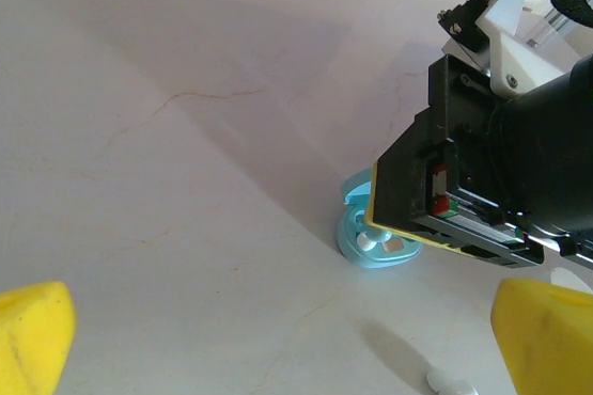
Q: How far sideways must you move the gripper to be aligned with the open light blue charging case at 376,251?
A: 58 millimetres to the right
Q: How far ahead along the tool axis is the open light blue charging case at 376,251 from the TCP?
A: 130 millimetres
